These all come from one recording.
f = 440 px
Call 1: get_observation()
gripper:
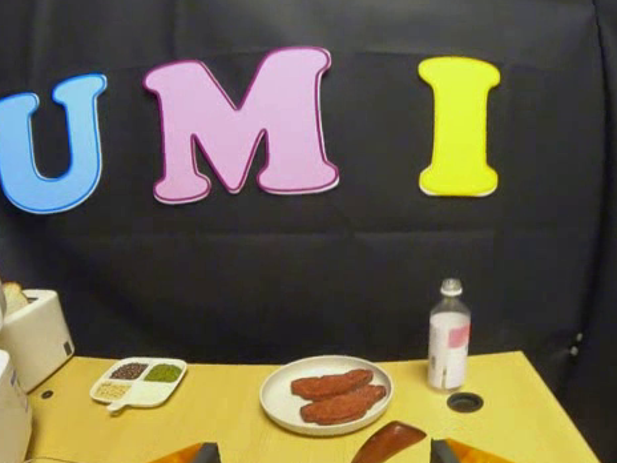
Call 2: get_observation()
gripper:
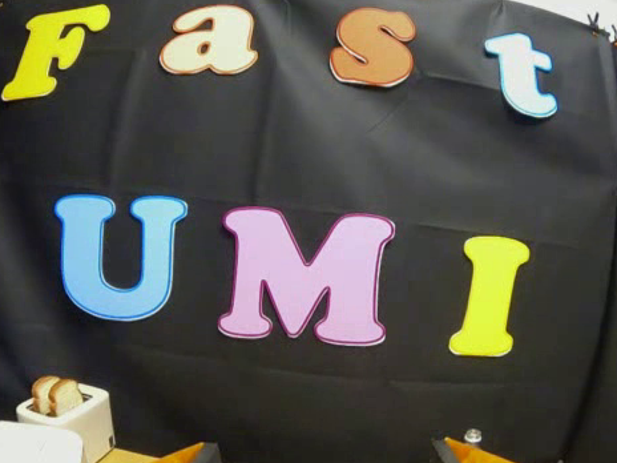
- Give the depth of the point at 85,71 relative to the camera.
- Looks like 936 millimetres.
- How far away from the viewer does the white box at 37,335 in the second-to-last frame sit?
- That's 677 millimetres.
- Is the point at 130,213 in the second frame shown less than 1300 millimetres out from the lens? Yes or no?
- Yes
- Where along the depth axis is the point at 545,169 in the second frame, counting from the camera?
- Around 911 millimetres.
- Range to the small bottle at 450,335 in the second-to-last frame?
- Somewhere near 555 millimetres.
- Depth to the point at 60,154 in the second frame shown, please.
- Roughly 911 millimetres.
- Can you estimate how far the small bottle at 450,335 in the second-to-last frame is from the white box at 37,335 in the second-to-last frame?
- Approximately 733 millimetres.
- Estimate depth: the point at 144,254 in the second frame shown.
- That's 897 millimetres.
